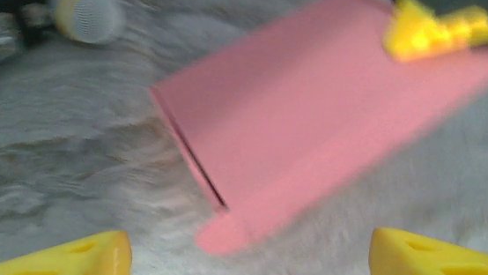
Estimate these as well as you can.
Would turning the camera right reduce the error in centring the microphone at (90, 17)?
no
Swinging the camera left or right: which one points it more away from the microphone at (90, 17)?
right
